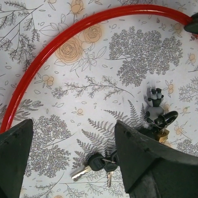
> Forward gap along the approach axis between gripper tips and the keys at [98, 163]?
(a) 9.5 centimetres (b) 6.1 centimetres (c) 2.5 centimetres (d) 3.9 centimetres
(c)
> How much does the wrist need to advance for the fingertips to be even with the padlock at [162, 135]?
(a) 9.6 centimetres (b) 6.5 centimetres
(b)
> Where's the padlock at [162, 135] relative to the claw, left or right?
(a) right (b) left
(a)
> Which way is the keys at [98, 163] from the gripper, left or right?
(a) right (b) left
(a)
